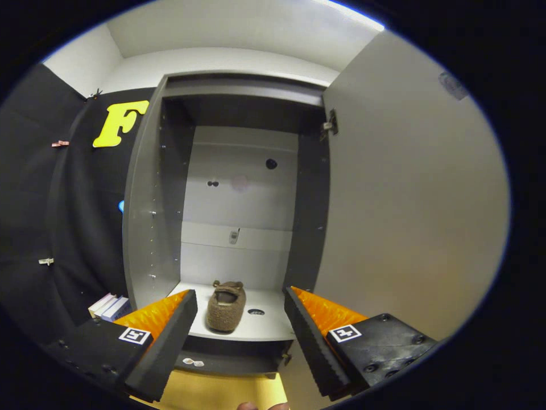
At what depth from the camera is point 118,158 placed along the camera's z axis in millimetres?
588

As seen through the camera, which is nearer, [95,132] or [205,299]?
[205,299]

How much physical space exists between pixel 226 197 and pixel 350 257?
1.345ft

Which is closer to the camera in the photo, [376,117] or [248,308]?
[376,117]

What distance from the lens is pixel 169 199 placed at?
1.335 ft

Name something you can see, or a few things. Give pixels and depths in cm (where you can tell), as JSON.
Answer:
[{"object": "grey shoe cabinet", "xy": [147, 228], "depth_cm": 30.2}, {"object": "brown fuzzy shoe", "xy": [226, 307], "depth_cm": 30.0}, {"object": "open door", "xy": [408, 205]}]

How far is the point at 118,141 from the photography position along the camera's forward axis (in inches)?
23.58

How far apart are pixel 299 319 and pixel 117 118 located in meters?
1.110

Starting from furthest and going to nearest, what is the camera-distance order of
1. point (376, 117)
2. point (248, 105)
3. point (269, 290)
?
1. point (269, 290)
2. point (248, 105)
3. point (376, 117)

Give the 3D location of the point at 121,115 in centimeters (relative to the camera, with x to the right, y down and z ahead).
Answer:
(-73.3, -54.5, 60.5)

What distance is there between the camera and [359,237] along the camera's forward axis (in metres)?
0.248

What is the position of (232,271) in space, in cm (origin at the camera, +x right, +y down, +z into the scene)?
(-11.9, 23.9, 53.7)

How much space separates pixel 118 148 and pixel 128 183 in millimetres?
621

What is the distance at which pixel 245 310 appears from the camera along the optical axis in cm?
39.4

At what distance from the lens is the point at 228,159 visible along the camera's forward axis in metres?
0.561

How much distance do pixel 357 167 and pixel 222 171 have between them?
1.345ft

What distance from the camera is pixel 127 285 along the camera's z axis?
0.748 feet

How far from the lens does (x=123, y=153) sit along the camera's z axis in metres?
0.598
